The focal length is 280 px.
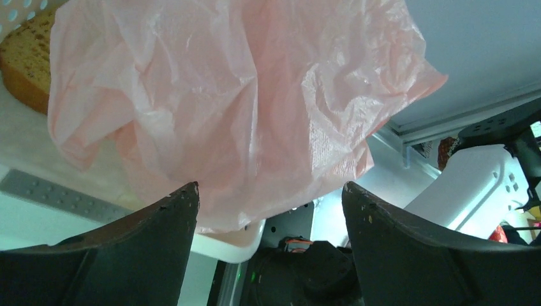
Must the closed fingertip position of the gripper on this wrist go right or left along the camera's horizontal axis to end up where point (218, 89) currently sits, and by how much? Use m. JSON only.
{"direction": "left", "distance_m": 0.023}

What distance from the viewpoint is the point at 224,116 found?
0.127 m

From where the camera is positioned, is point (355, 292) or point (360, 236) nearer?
point (360, 236)

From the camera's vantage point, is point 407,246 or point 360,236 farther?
point 360,236

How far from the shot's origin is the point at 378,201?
110 mm

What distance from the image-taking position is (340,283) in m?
0.177

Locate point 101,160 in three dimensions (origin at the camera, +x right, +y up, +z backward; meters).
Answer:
(-0.135, -0.006, -0.215)

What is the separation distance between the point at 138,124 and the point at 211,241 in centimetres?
9.0

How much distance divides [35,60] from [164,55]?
133 millimetres

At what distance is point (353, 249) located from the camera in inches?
5.07

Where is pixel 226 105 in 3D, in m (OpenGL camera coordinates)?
(-0.021, 0.022, -0.126)

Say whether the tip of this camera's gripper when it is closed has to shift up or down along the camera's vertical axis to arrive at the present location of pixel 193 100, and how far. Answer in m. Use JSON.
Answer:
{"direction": "up", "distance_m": 0.043}

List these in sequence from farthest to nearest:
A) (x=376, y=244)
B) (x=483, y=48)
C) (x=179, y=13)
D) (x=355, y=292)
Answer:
(x=483, y=48)
(x=355, y=292)
(x=179, y=13)
(x=376, y=244)

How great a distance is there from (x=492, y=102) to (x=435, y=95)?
0.273 ft

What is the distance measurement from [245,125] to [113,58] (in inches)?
2.57

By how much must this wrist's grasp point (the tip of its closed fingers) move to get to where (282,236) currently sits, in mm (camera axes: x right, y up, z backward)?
(12, -71, -149)

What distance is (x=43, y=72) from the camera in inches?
7.30

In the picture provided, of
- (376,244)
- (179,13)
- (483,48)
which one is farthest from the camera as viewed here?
(483,48)

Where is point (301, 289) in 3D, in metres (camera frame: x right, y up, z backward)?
(0.021, -0.098, -0.197)

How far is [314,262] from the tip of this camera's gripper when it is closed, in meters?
0.095

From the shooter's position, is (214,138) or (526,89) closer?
(214,138)

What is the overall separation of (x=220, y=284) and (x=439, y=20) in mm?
386

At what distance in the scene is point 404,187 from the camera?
1.624ft

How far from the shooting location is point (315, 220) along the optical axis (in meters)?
0.347

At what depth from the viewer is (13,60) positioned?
17.8 centimetres

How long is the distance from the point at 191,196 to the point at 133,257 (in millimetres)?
55

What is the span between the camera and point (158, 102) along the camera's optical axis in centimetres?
12.0
